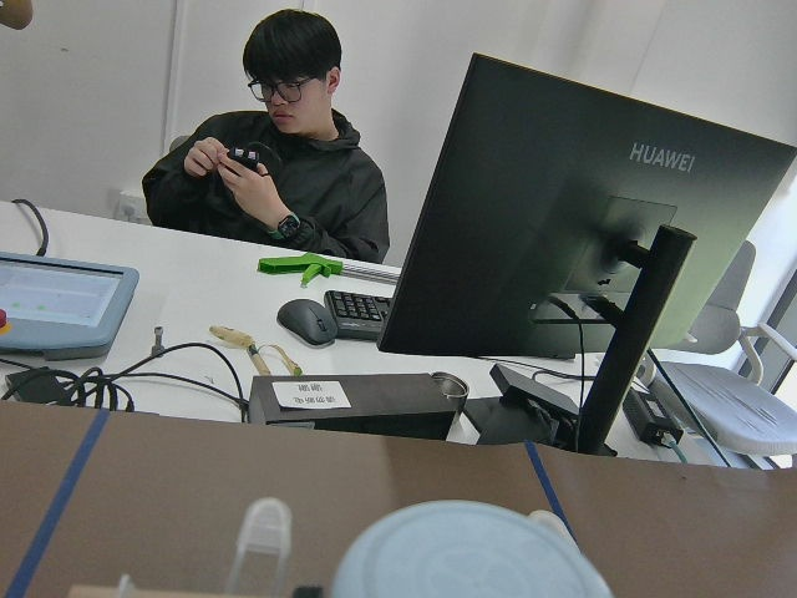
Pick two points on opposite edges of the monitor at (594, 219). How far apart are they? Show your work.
Physical size ~ 31.9 cm
Edge pixels: (554, 356), (631, 98)
Size in pixels = sqrt((631 - 554)**2 + (356 - 98)**2) = 269 px
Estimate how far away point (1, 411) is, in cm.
45.8
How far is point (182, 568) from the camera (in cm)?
37.7
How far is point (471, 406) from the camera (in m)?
0.809
